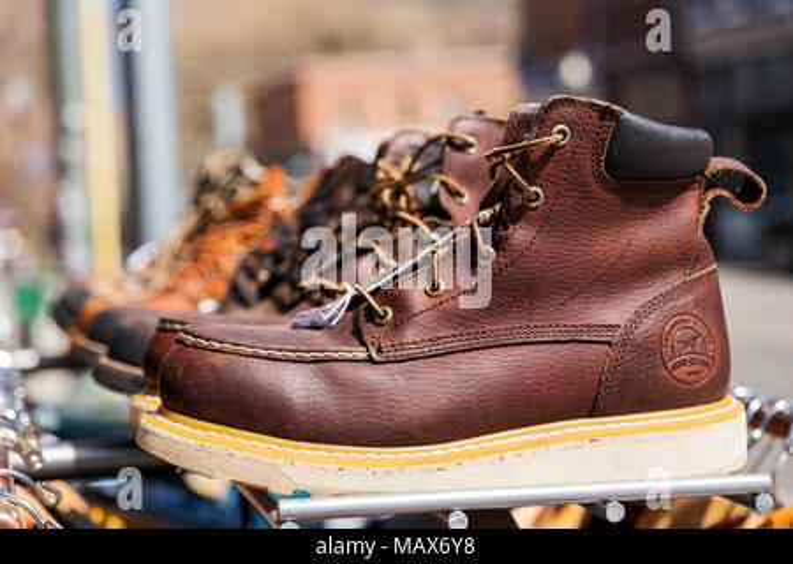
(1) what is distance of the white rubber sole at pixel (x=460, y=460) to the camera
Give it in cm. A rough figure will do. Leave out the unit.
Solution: 69
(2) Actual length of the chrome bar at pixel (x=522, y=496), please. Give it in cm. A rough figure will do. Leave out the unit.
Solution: 23
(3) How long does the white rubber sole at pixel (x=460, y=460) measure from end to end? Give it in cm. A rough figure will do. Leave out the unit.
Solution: 30
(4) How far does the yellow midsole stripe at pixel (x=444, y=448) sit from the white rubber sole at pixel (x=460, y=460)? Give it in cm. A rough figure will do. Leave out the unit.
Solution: 1
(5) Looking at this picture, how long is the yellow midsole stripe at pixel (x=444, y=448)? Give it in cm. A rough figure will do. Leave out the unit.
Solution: 30
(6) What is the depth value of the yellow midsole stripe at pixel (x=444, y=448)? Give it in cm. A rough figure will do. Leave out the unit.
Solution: 70
